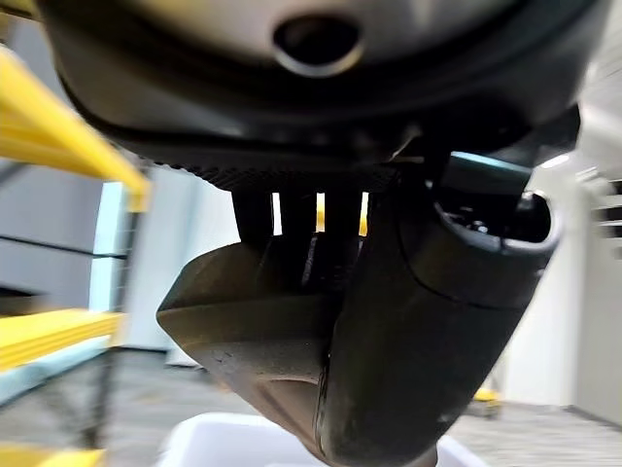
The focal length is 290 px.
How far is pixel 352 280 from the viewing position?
7.7cm

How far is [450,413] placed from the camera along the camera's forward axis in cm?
7.7

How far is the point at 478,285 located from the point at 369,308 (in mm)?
24

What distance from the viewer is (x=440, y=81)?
1.84 inches

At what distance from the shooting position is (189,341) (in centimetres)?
10.1

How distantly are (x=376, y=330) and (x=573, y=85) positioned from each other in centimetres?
5.9

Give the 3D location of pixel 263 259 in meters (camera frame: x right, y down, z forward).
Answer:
(-0.021, 0.005, 0.102)

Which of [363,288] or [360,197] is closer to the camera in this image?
[363,288]

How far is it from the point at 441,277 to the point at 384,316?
0.053 feet

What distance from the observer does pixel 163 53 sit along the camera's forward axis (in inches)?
1.73

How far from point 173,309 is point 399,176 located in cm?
8.7

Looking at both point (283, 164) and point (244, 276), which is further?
point (244, 276)

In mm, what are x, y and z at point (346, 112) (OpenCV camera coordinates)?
(4, -23, 51)

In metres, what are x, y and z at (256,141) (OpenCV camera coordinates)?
(-0.013, -0.020, 0.056)

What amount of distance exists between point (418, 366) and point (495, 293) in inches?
0.99

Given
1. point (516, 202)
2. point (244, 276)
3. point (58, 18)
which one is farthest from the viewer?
point (244, 276)

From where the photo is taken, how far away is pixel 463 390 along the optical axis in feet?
0.24

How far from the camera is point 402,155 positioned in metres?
0.06

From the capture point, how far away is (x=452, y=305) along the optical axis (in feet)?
0.21

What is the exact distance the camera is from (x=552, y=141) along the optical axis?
0.05 m

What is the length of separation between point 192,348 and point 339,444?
58mm

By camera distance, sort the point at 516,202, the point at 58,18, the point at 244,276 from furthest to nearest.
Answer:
1. the point at 244,276
2. the point at 516,202
3. the point at 58,18
